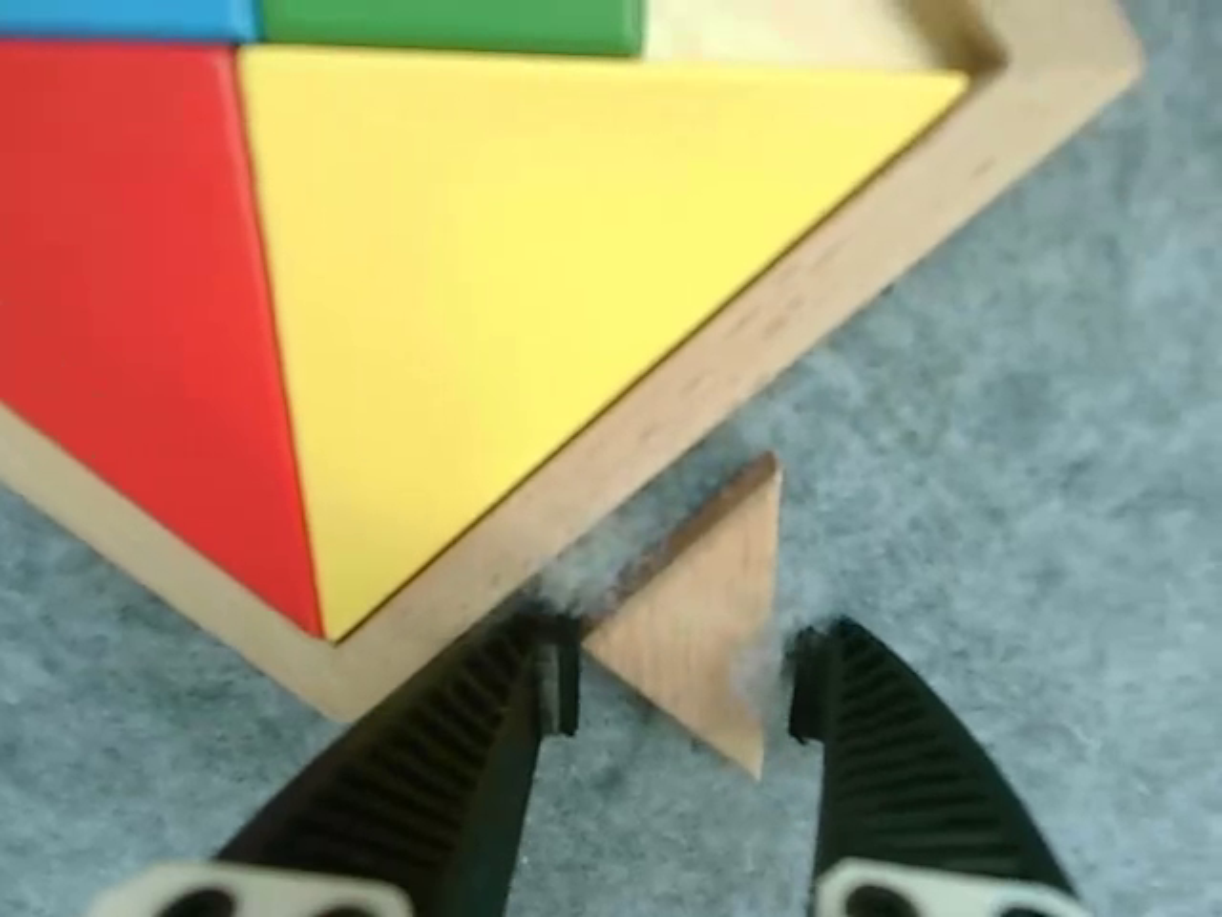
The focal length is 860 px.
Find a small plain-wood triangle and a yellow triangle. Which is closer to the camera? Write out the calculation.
Small plain-wood triangle: at (697, 612), depth: about 11.3 cm
Yellow triangle: at (556, 251), depth: about 8.9 cm
Comparison: 8.9 < 11.3
Closer: yellow triangle
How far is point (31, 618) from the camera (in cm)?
12.1
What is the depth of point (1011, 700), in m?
0.124
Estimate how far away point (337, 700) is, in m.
0.116
